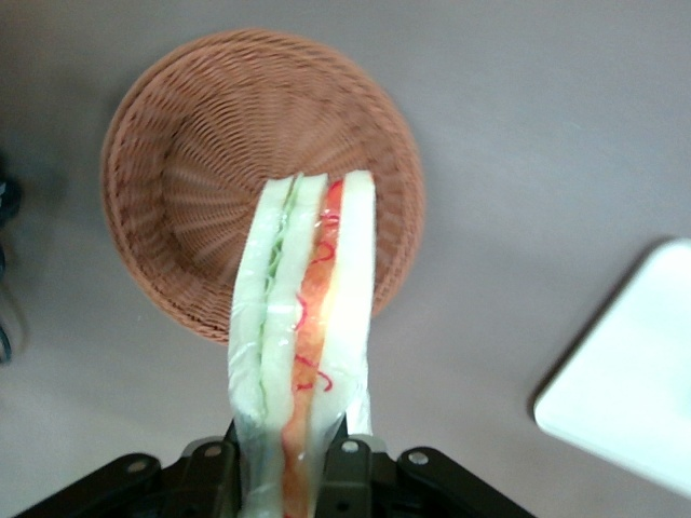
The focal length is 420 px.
### dist the point at <636, 378> to the basket at <206, 162>?
21.1 in

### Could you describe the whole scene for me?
A black gripper holds a wrapped sandwich with white bread and orange and green fillings over a plain grey surface. A round brown woven basket sits beneath it, and part of a white, round-cornered object is visible at the right. Something dark is partly in view at the left edge.

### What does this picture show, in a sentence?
A robot-style gripper is holding a plastic-wrapped sandwich over a round woven basket on a grey surface.

### Compute the depth of the point at <636, 378> in camera coordinates.
19.2 in

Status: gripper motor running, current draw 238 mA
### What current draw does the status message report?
238 mA

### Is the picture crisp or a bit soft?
A bit soft and blurry

